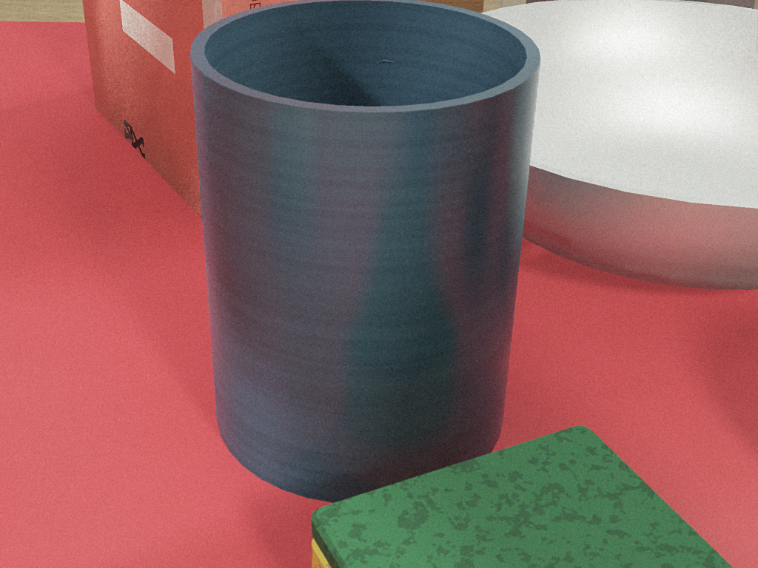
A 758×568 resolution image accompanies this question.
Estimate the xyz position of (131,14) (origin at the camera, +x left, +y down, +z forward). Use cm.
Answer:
(9.0, -9.8, 38.7)

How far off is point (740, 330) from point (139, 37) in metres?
0.231

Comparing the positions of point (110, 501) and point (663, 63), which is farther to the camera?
point (663, 63)

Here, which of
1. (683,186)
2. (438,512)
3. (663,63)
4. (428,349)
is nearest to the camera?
(438,512)

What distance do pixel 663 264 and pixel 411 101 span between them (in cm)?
8.6

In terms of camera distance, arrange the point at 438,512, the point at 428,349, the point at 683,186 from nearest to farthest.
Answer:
1. the point at 438,512
2. the point at 428,349
3. the point at 683,186

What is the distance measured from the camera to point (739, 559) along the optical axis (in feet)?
0.794

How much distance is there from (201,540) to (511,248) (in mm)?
97

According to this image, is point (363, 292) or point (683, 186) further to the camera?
point (683, 186)

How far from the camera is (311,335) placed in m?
0.231

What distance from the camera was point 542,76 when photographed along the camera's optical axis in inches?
17.02

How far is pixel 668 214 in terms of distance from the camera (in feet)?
0.926

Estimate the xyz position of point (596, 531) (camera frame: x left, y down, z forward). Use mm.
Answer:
(-43, 49, 211)

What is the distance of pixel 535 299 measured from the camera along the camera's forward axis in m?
0.336

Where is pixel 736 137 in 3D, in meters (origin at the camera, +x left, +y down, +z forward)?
(-0.142, -0.058, 0.423)

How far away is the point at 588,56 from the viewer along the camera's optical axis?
17.30 inches

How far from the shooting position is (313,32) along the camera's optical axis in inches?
10.54

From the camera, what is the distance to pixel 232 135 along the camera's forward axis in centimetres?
21.7

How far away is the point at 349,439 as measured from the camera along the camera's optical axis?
24.4 cm

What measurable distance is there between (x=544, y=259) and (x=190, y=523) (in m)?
0.162

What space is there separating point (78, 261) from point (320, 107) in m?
0.172

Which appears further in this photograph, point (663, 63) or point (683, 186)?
point (663, 63)

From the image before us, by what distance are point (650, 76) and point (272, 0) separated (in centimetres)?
18.8
